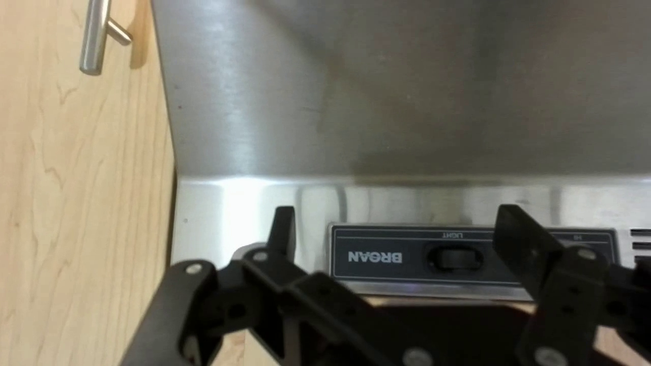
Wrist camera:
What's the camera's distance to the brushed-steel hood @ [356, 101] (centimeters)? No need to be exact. 16 cm
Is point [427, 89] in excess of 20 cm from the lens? no
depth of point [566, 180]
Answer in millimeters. 198 mm
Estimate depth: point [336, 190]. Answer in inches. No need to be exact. 8 in
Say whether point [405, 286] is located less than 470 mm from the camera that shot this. yes
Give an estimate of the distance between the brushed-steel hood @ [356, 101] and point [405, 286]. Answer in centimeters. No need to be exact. 10 cm
